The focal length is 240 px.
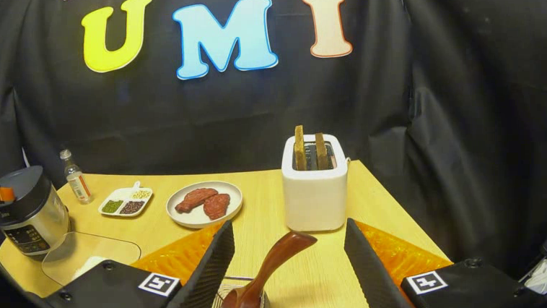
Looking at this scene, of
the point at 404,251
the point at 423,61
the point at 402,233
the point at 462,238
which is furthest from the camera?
the point at 423,61

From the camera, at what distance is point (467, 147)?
59.2 cm

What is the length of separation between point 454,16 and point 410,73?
0.342 m

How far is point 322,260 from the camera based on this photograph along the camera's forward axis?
0.372m

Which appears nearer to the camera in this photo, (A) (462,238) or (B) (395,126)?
(A) (462,238)

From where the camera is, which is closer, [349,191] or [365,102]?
[349,191]

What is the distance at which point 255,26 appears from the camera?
69.5 centimetres

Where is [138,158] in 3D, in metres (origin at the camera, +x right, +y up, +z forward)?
(-0.531, -0.036, 0.807)

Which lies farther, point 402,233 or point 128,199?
point 128,199

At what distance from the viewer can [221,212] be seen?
525 millimetres

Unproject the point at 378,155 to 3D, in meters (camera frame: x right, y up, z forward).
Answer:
(0.422, -0.017, 0.872)

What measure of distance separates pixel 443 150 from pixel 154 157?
1.078m

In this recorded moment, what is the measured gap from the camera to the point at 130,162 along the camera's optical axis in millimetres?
809

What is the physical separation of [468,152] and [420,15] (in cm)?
63.6

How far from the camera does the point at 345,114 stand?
2.809 ft

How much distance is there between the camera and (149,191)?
64.5 cm

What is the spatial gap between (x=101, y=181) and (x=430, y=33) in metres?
1.457

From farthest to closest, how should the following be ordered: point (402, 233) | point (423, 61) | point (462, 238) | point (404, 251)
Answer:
point (423, 61) → point (462, 238) → point (402, 233) → point (404, 251)

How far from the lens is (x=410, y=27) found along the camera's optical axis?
2.295 ft

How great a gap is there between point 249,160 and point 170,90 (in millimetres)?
410

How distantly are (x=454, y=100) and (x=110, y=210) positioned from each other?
1196 mm

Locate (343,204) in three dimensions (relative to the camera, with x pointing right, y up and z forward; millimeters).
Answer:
(131, -112, 422)

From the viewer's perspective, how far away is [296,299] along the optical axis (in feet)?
0.967
